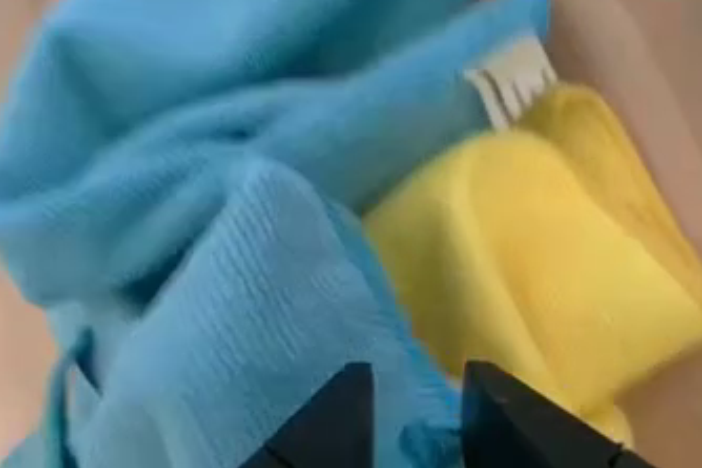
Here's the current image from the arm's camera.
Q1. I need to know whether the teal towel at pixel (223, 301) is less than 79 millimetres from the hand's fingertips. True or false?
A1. True

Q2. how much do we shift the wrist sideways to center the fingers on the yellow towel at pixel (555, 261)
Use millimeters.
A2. Right 43 millimetres

